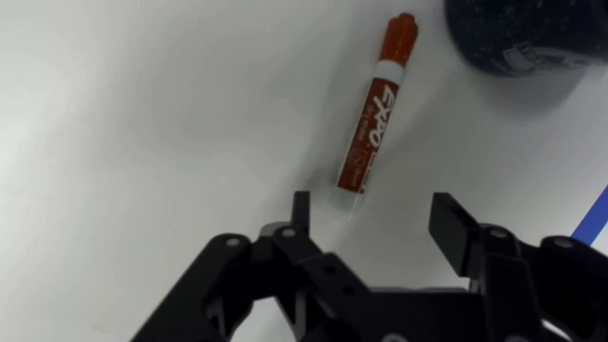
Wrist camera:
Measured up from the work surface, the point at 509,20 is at 5.6 cm.
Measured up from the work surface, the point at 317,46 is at 0.0 cm.
